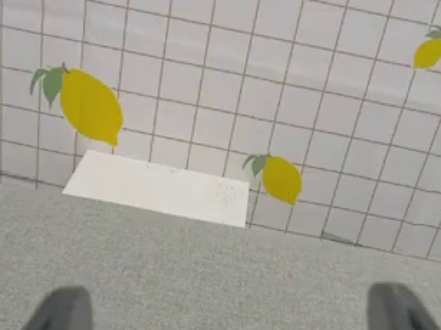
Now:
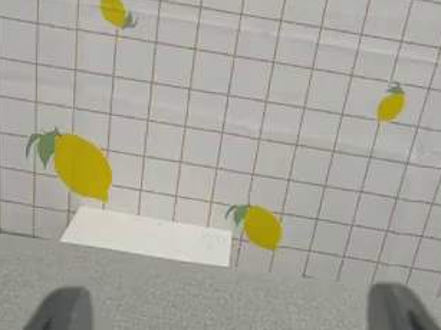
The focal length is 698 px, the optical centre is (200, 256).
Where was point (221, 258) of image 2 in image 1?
[237, 214]
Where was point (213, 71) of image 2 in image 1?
[237, 5]
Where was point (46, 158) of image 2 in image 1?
[52, 96]
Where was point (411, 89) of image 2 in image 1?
out of view
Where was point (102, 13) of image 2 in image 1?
out of view
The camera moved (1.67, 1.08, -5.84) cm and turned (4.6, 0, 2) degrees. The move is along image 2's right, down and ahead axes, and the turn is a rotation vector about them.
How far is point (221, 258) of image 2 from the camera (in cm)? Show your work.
Match in image 1: (237, 214)
Lens distortion: small
Without the rotation = (237, 214) rotated by (-4.6, 0, -2) degrees = (236, 269)
Parallax in x = 236 - 221 = 15 px
Pixels from centre = 236 - 200 = 36 px
Depth = (focal length · move right - pixels from centre · move ahead) / parallax = (698 · 1.67 - 36 · (-5.84)) / 15 = (1165.66 - (-210.24)) / 15 = 1375.9 / 15 = 91.7 cm
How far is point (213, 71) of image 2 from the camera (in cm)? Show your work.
Match in image 1: (237, 5)
Lens distortion: small
Without the rotation = (237, 5) rotated by (-4.6, 0, -2) degrees = (228, 66)
Parallax in x = 228 - 213 = 15 px
Pixels from centre = 228 - 200 = 28 px
Depth = (focal length · move right - pixels from centre · move ahead) / parallax = (698 · 1.67 - 28 · (-5.84)) / 15 = (1165.66 - (-163.52)) / 15 = 1329.18 / 15 = 88.6 cm
